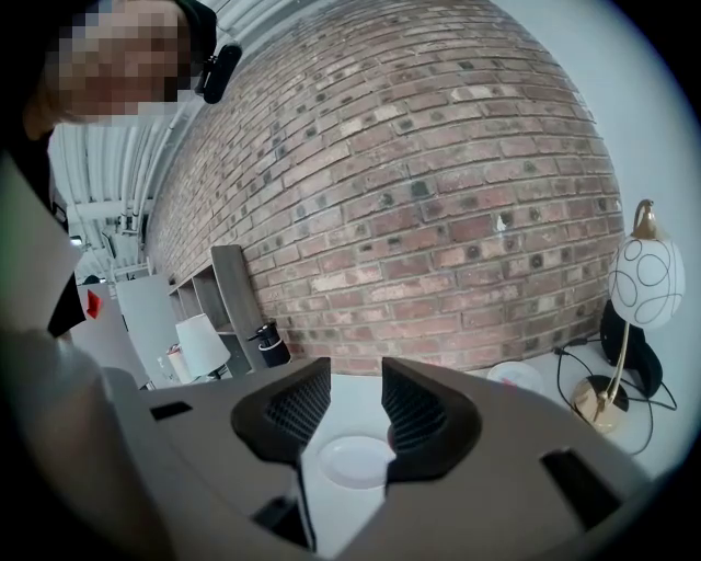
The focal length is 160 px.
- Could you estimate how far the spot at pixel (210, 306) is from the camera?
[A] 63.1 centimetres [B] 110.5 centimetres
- [A] 63.1 centimetres
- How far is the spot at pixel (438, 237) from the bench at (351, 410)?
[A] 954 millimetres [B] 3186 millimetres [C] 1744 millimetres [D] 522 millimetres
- [D] 522 millimetres
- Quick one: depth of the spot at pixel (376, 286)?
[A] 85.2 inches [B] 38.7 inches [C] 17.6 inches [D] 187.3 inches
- [C] 17.6 inches
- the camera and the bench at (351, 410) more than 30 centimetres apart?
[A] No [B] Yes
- [B] Yes
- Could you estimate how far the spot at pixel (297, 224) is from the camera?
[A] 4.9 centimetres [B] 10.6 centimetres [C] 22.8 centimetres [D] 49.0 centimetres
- [D] 49.0 centimetres
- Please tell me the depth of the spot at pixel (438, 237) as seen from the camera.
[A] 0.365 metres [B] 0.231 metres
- [A] 0.365 metres
